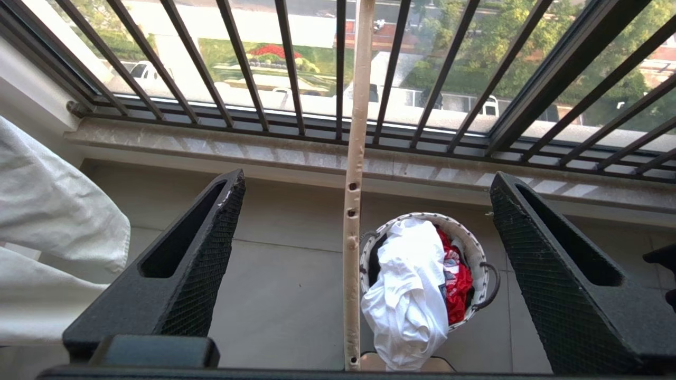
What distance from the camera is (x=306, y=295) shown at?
54.67 inches

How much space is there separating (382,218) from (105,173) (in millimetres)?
1252

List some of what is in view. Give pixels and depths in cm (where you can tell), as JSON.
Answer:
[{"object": "hanger", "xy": [353, 211]}, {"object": "red garment", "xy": [456, 279], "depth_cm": 104.0}, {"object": "white garment", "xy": [406, 295], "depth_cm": 99.3}, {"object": "laundry basket", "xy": [475, 247], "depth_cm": 109.0}]

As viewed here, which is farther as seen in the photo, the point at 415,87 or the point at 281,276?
the point at 281,276

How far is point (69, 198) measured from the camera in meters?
0.743

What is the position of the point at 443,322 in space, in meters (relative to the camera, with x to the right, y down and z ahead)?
(0.301, 0.367, 0.982)

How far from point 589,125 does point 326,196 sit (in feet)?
3.183

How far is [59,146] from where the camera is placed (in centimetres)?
134.7

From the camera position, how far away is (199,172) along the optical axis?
60.27 inches

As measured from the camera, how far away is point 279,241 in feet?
4.745

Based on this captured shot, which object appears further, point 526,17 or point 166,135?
point 166,135

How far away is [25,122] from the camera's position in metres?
1.198

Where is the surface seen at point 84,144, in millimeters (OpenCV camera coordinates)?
(-987, -193, 1327)

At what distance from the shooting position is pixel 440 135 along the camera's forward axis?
3.900 ft

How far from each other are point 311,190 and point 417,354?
0.782 m

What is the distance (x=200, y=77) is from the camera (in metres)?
1.091

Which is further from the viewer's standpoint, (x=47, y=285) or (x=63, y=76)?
(x=63, y=76)

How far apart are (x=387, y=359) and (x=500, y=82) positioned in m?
0.857
